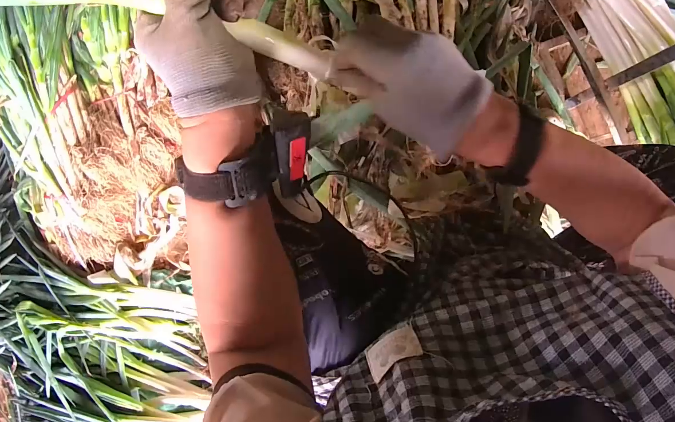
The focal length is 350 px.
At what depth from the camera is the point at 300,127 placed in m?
0.266

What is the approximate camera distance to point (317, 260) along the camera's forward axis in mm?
363

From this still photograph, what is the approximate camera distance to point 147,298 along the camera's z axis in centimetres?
78.7

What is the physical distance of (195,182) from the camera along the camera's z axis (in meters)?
0.240

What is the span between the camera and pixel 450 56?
0.741 feet

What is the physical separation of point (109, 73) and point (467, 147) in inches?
32.04

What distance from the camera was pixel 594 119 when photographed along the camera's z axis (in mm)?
729

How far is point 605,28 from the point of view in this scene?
470mm

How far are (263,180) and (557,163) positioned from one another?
9.15 inches

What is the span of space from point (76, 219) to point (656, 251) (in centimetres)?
103.0

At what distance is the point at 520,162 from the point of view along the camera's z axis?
239 millimetres

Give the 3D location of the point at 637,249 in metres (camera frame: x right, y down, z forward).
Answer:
(0.238, 0.038, 0.207)

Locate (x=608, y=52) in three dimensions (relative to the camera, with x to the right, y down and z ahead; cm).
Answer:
(53.3, -31.4, 49.4)

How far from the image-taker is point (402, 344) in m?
0.238

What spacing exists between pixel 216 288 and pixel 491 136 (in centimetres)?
24.0

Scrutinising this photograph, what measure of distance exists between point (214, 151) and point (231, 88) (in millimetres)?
44

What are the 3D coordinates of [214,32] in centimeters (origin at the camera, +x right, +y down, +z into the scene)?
(-8.3, -11.0, 19.4)
